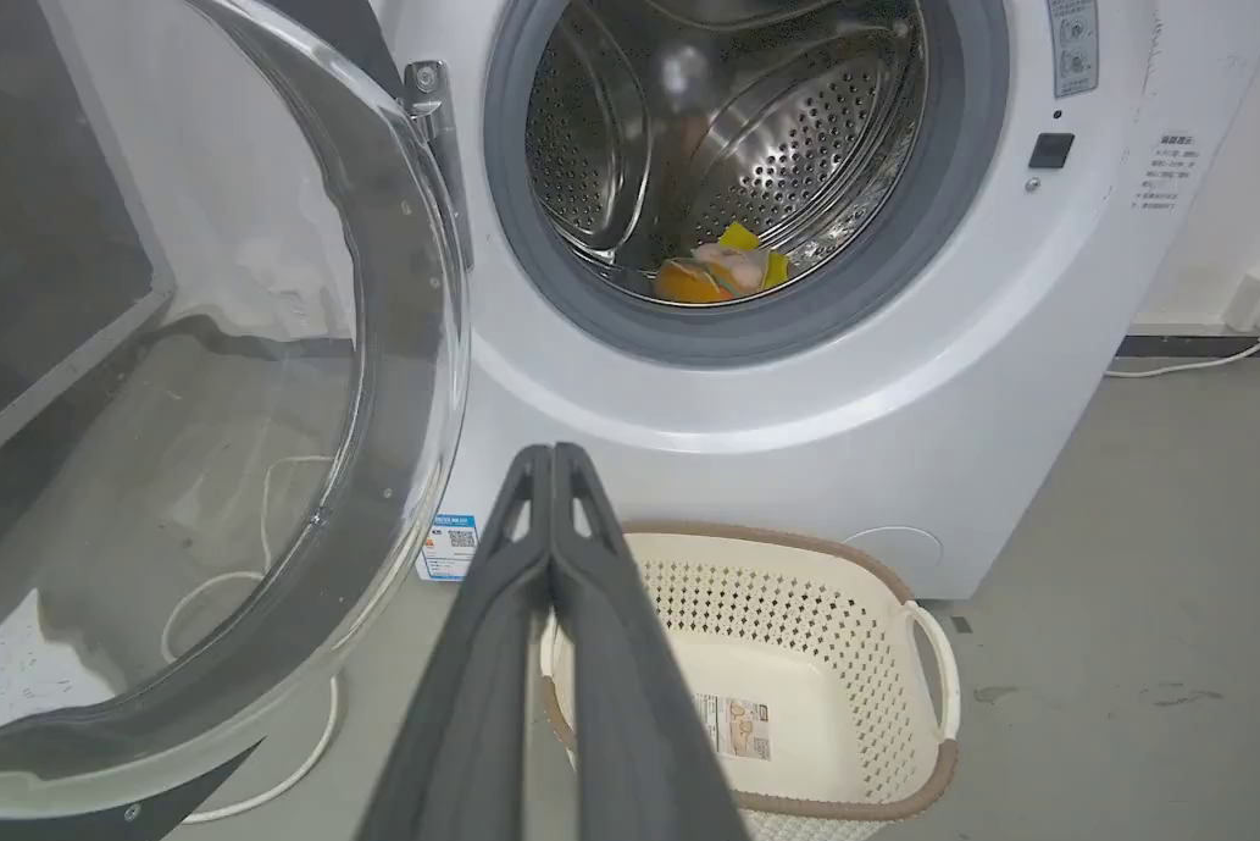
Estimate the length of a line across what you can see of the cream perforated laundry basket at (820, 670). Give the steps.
True size ≈ 25.2 cm
Edges: (762, 533), (885, 824)
Apparent size = √((885 − 762)² + (824 − 533)²) = 316 px
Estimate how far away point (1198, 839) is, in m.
0.466
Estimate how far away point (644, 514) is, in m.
0.598
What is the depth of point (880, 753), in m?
0.502
